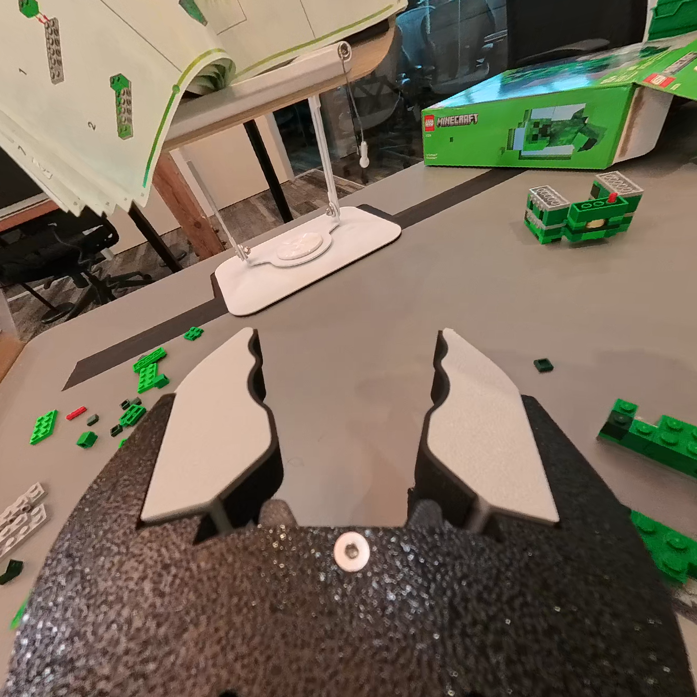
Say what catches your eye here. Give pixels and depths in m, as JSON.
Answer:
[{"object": "green brick assemblies", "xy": [656, 441], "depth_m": 0.126}, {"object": "partly built green model", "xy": [581, 215], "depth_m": 0.232}, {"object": "small dark tile", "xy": [543, 365], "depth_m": 0.181}, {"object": "grey work table", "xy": [377, 301], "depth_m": 0.272}, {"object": "green set box", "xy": [528, 128], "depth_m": 0.356}, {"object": "black strip", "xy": [143, 343], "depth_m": 0.328}]

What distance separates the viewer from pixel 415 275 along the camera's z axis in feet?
0.935

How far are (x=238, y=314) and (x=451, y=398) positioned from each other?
275mm

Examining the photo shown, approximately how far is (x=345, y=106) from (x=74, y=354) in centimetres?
365.6

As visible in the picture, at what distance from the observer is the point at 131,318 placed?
0.384 meters

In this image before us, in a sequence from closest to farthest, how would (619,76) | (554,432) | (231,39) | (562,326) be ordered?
1. (554,432)
2. (562,326)
3. (231,39)
4. (619,76)

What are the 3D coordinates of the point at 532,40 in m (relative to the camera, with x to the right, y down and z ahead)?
(0.570, -0.952, 0.905)

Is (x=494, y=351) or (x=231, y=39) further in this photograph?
(x=231, y=39)

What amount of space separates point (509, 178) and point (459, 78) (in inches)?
132.15

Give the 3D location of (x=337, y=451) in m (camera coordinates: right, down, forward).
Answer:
(-0.007, 0.063, 0.178)

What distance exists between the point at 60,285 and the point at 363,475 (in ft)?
12.875

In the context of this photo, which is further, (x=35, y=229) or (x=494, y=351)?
(x=35, y=229)

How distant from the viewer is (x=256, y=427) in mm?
77

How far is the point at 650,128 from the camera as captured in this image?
0.985ft

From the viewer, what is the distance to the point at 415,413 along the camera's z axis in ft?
0.597

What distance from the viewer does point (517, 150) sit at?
37.9 cm

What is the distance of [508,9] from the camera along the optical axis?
2.905 ft

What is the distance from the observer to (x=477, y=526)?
64 mm
